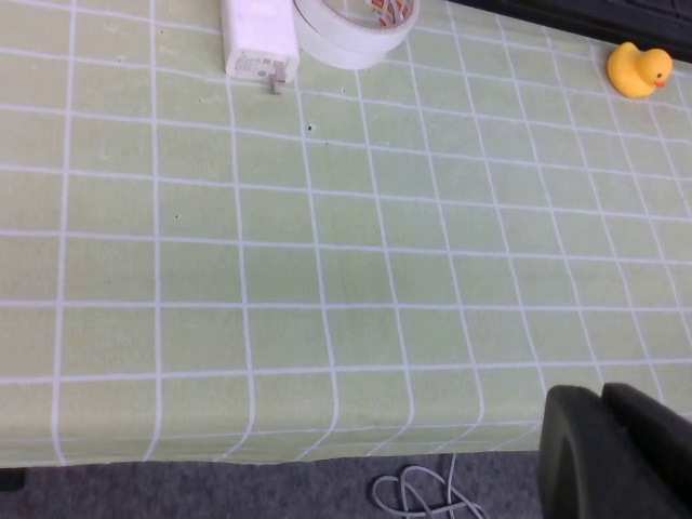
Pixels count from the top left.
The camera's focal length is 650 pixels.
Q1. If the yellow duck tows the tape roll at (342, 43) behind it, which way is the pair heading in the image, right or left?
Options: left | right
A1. right

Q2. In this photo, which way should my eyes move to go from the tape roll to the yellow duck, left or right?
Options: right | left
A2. right

